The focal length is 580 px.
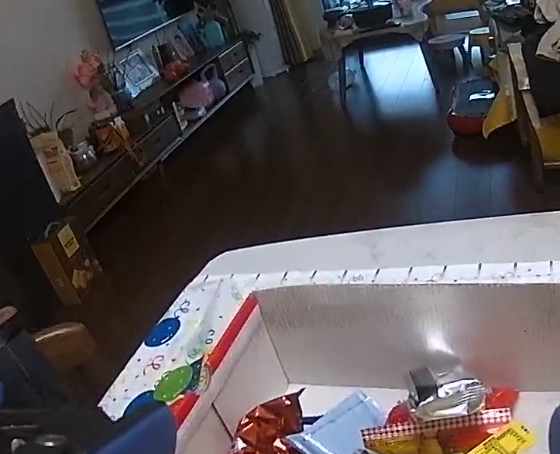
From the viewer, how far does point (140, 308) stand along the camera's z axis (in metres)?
2.214

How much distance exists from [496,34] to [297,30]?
263.0 centimetres

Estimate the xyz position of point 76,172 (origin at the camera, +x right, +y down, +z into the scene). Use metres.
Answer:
(-1.054, -0.292, 2.848)

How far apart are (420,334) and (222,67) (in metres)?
4.053

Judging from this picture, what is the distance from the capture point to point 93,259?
2547 mm

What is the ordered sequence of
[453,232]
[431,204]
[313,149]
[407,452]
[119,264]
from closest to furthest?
[407,452] < [453,232] < [431,204] < [119,264] < [313,149]

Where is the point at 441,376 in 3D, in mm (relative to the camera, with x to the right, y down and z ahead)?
(129, 121, 444)

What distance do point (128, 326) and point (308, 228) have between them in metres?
0.823

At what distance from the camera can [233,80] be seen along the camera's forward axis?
434.0 centimetres

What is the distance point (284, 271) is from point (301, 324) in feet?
0.739

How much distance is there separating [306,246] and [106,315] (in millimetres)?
1717

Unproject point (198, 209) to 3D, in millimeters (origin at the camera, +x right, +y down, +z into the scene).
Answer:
(-412, -92, 2909)

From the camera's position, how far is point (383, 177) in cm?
257.6

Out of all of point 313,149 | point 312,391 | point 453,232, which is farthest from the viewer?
point 313,149

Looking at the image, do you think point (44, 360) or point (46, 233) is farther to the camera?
point (46, 233)

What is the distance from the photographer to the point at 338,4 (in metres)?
4.882

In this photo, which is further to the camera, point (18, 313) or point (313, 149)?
point (313, 149)

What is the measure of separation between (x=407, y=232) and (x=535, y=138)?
1489 millimetres

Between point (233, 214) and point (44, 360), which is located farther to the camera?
point (233, 214)

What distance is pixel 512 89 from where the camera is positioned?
1.979m

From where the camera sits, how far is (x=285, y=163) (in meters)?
3.072

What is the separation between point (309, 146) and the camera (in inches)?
125.35

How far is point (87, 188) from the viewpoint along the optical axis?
274.5 centimetres
